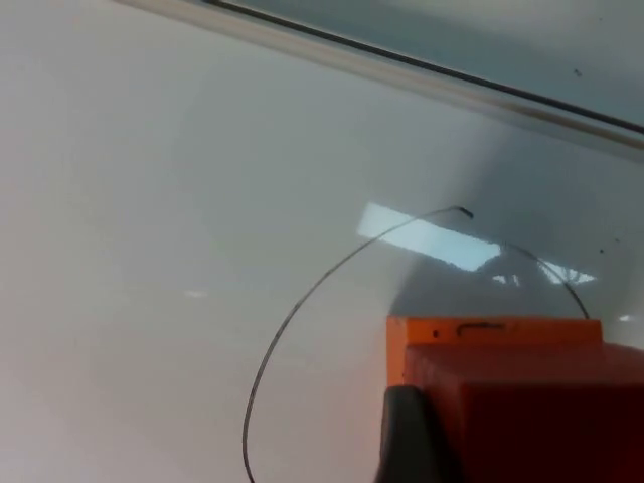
**Question:** the depth at the red cube @ (523, 403)?
**Answer:** 9.9cm.

**Question:** Tell me the distance from the viewpoint to the spot at pixel (353, 124).
**Answer:** 22.2cm.

**Question:** How far apart are the spot at pixel (353, 124) and the red cube @ (523, 403) in real space, point to point?
**Answer:** 14.3cm.

**Question:** Camera-to-spot at pixel (100, 378) range?
**Answer:** 22.2cm.

**Question:** Check whether the distance from the camera to the spot at pixel (65, 201) exceeds 10cm. Reply YES or NO.
**Answer:** YES.

**Question:** Say how far the spot at pixel (354, 48) is from the spot at pixel (63, 397).
**Answer:** 16.3cm.

